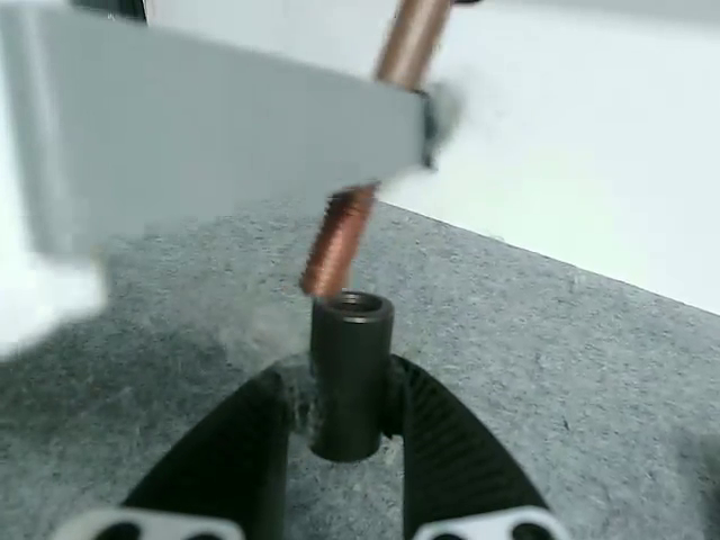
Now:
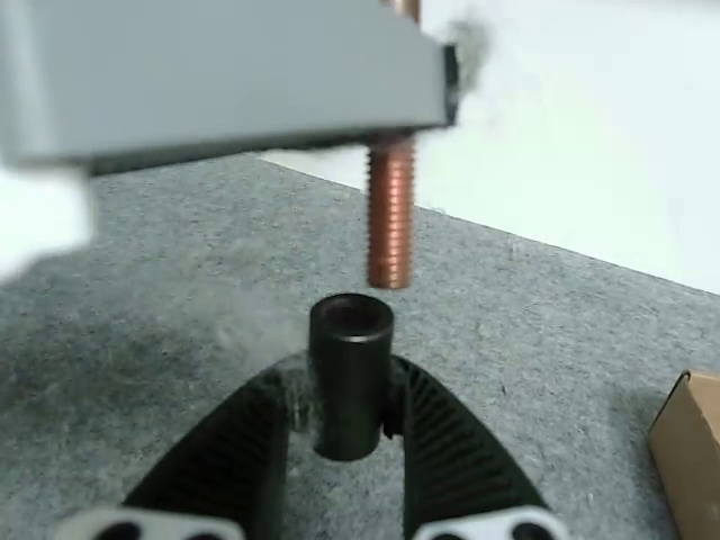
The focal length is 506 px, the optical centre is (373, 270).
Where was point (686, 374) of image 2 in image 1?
out of view
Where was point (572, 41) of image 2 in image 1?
[646, 74]
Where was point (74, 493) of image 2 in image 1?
hidden
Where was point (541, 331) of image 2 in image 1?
[604, 367]
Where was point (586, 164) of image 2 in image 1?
[656, 199]
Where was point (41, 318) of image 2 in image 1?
[116, 322]
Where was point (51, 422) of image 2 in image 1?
[123, 422]
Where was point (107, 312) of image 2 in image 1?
[177, 320]
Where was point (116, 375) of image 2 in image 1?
[184, 381]
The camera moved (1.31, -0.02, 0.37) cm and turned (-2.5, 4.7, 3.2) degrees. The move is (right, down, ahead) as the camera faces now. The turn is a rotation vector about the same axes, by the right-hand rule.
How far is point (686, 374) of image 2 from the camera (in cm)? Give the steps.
Match in image 1: out of view, so can't triangulate
Depth ≈ 25.0 cm
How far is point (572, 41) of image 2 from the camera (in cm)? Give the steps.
Match in image 1: (646, 74)
Lens distortion: small
Corrected for the turn = (646, 74) rotated by (2.5, -4.7, -3.2) degrees = (587, 43)
Shift in x = 587 - 572 = 15 px
Pixels from centre = 587 - 373 = 214 px
Depth = (focal length * move right - pixels from centre * move ahead) / shift = (506 * 1.31 - 214 * 0.37) / 15 = (662.86 - 79.18) / 15 = 583.68 / 15 = 38.9 cm
